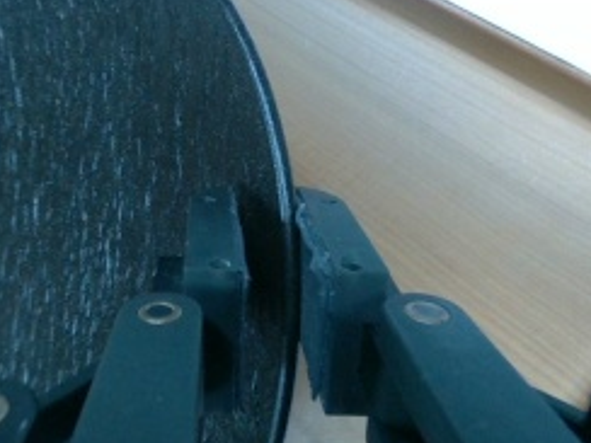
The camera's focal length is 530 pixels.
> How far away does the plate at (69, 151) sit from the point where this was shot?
0.153 m
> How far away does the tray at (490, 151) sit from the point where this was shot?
0.169 m
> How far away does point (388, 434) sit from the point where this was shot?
0.074 m
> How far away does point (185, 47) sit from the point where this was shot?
0.122 m
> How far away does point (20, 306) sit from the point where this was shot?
0.160 m
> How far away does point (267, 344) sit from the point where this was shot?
0.093 m
